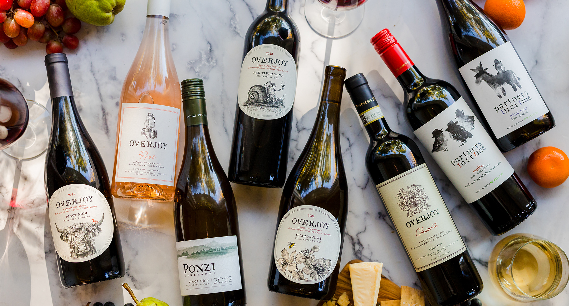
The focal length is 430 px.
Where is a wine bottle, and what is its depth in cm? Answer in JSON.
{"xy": [78, 191], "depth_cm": 53.0}
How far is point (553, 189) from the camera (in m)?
0.617
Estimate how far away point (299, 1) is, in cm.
63.3
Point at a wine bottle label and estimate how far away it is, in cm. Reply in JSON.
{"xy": [420, 218], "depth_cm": 53.2}
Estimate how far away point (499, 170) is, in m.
0.553
